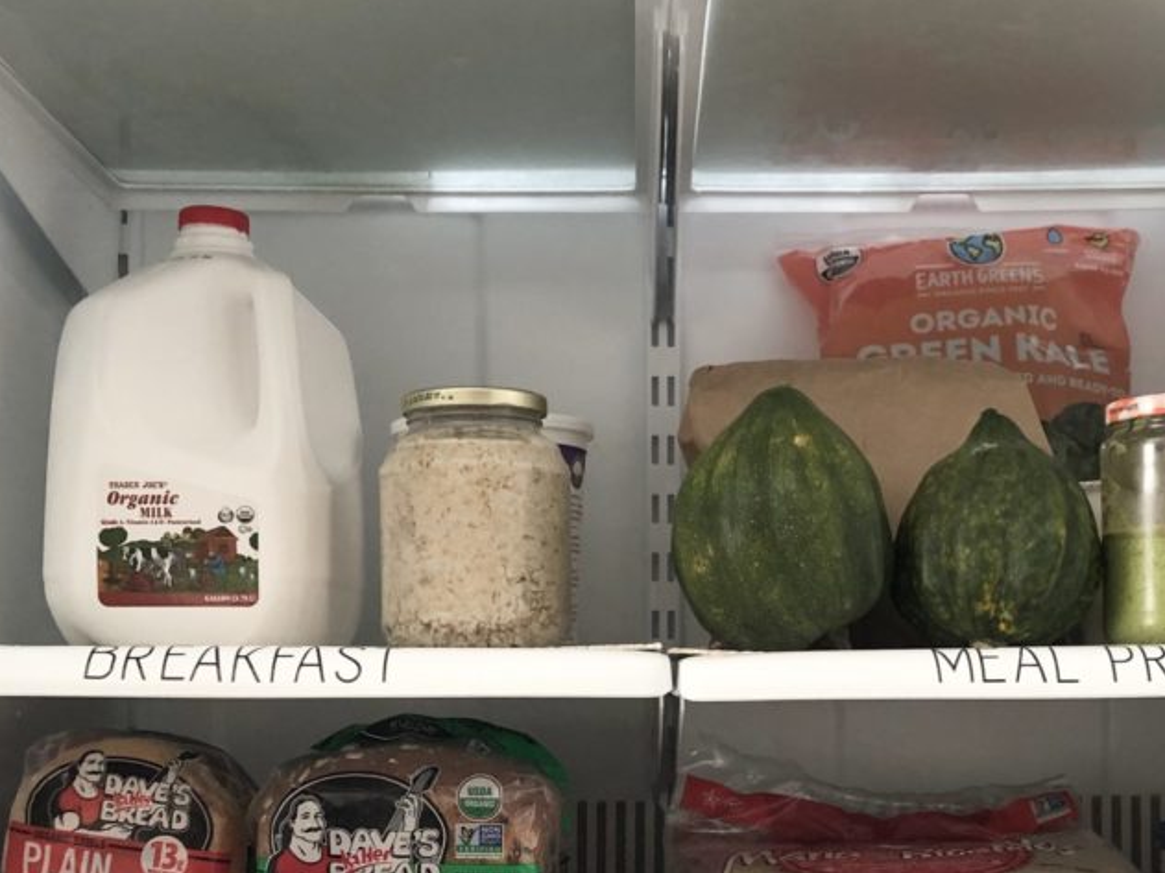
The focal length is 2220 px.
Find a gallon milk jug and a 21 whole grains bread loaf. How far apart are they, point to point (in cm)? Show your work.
Gallon milk jug: pixel (204, 456), depth ≈ 119.8 cm
21 whole grains bread loaf: pixel (410, 848), depth ≈ 120.4 cm
Gap in the image plane ≈ 23.8 cm
Depth gap = 120.4 − 119.8 = 0.6 cm
Distance = √(gap in the image plane² + depth gap²) = √(23.8² + 0.6²) = 23.8 cm
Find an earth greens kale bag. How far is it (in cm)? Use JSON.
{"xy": [986, 310], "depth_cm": 140.9}
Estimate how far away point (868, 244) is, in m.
1.436
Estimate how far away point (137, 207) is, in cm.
145.9
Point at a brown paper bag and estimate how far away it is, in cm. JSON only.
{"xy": [872, 408], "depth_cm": 132.9}
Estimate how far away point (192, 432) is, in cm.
120.5
